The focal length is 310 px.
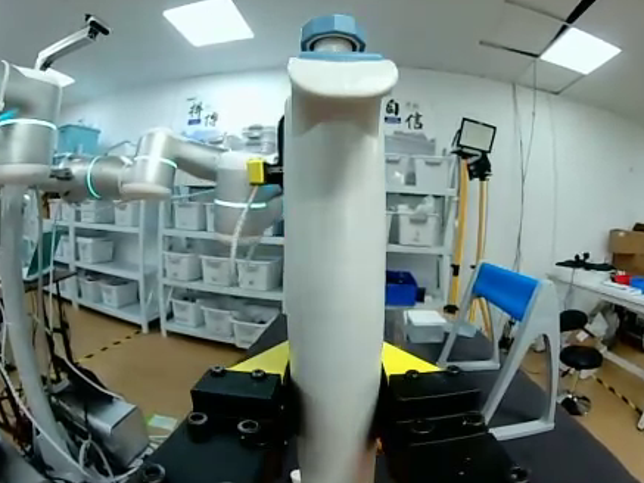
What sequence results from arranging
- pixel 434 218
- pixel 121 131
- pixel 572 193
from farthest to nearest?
pixel 121 131, pixel 572 193, pixel 434 218

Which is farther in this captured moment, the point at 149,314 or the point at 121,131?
the point at 121,131

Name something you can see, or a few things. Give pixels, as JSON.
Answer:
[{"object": "white pipette", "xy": [335, 301]}]

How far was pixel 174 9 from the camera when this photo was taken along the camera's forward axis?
1.64 meters

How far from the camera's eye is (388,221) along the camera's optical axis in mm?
2120

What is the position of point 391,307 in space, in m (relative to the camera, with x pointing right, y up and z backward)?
(0.479, -0.459, -2.100)

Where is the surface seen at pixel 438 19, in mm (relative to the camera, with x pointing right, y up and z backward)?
(836, 1627, -1738)

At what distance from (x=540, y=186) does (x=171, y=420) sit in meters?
3.50

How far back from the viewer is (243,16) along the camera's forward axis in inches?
74.35

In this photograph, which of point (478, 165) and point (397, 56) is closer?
point (478, 165)

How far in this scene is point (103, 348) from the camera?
6.535ft

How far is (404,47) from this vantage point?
223.1cm

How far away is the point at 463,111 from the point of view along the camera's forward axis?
2530mm

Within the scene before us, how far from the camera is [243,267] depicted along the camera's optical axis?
7.623 ft

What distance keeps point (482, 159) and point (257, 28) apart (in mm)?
2066

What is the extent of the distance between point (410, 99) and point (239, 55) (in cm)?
168.3

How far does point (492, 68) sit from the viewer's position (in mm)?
2269

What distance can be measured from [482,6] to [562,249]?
2.39 m
